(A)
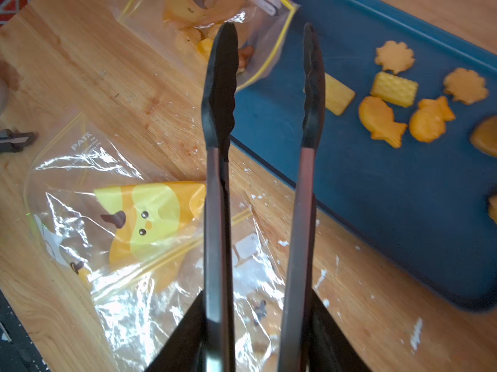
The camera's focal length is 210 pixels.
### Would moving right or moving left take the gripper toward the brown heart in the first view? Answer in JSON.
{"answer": "right"}

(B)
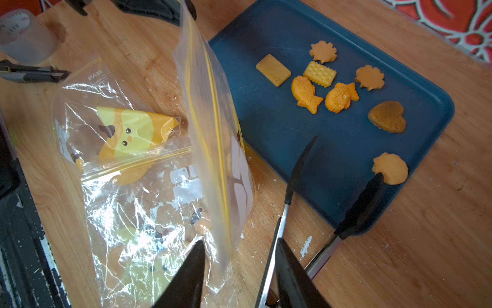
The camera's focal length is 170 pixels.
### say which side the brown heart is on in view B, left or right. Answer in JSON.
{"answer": "right"}

